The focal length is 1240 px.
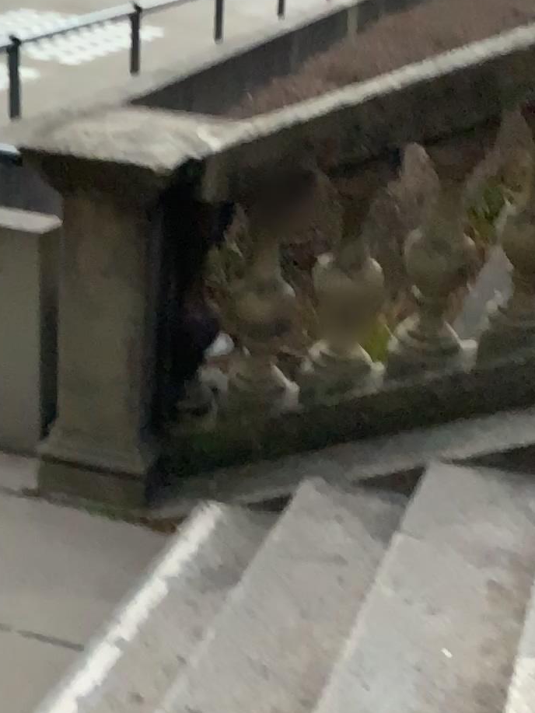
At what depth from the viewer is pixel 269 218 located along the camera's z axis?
3.70 metres

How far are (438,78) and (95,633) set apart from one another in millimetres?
1716

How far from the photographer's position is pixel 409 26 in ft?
11.5

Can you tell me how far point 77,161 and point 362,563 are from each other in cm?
141

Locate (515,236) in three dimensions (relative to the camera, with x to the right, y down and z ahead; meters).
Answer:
(0.68, -0.33, 3.46)

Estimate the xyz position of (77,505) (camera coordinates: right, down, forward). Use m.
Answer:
(-0.60, 0.47, 3.91)

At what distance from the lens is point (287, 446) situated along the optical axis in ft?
12.6

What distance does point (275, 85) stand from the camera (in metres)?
3.65

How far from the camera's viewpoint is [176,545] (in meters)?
3.55

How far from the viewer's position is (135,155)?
11.7 ft

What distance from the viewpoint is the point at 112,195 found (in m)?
3.55

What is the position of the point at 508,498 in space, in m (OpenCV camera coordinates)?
(0.63, 0.37, 3.27)

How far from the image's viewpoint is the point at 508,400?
11.7 ft

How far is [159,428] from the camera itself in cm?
393
